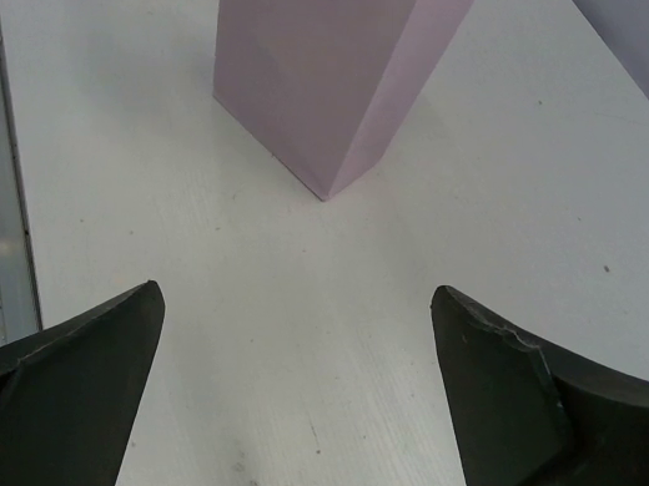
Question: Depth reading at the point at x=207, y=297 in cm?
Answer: Roughly 36.7 centimetres.

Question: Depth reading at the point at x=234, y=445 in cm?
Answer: Roughly 32.4 centimetres.

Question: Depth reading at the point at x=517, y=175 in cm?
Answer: Roughly 50.0 centimetres.

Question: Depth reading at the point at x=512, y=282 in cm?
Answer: Roughly 43.8 centimetres.

